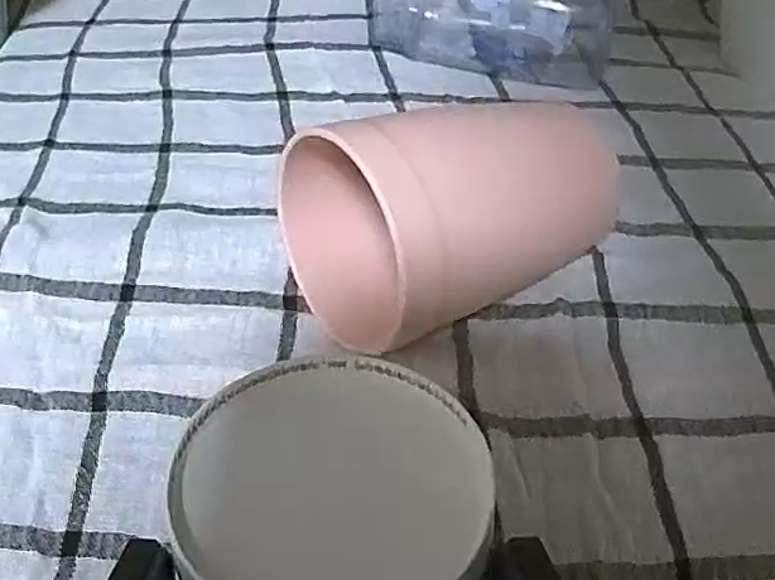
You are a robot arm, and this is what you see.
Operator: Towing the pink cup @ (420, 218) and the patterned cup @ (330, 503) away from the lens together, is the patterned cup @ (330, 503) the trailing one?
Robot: Yes.
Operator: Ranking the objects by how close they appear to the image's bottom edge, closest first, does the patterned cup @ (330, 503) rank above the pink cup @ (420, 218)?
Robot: Yes.
